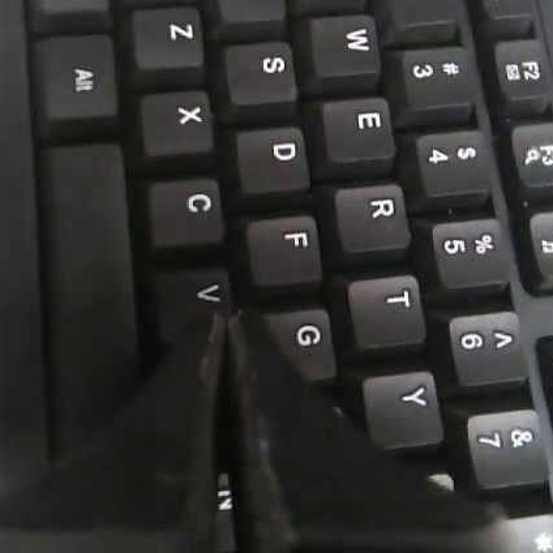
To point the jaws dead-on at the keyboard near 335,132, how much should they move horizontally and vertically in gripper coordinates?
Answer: 0.024 m right, then 0.042 m up
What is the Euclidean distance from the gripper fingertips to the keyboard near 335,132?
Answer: 0.058 m
